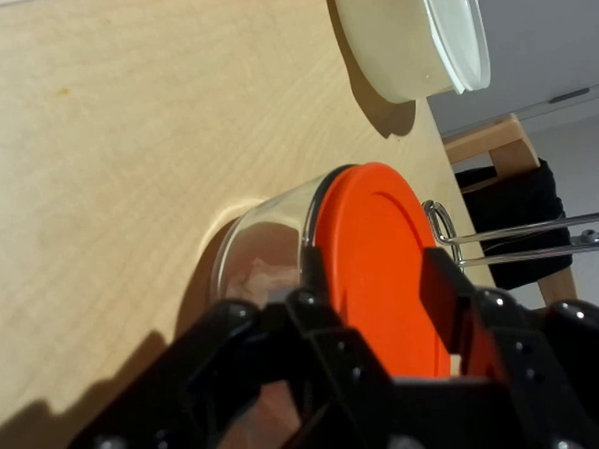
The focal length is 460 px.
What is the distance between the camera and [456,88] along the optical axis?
0.43 metres

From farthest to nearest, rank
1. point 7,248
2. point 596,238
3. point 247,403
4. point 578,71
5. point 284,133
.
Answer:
point 578,71
point 596,238
point 284,133
point 7,248
point 247,403

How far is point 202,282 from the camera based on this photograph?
0.759ft

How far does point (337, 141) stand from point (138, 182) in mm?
217

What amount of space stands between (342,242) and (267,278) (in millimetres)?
40

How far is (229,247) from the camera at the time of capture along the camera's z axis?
0.23m

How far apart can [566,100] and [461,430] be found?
223.8 cm

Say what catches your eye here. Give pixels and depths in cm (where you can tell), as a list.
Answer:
- crumpled paper (264,277): 20.5 cm
- lid (376,218): 22.4 cm
- bowl (276,231): 21.0 cm
- metal wire stand (535,229)

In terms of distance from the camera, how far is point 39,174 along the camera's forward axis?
17.2cm

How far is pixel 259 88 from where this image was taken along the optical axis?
0.31m

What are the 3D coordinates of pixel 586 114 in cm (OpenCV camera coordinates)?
(122.4, -47.0, 198.5)

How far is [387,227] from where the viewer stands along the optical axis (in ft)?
0.77

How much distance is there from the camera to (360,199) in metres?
0.21

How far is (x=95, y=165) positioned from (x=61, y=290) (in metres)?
0.06

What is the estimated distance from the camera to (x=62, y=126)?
0.18 metres

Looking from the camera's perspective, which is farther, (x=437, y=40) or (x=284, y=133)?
(x=437, y=40)

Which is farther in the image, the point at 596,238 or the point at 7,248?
the point at 596,238

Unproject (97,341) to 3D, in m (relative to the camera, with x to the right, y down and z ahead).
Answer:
(-0.080, 0.046, 0.179)
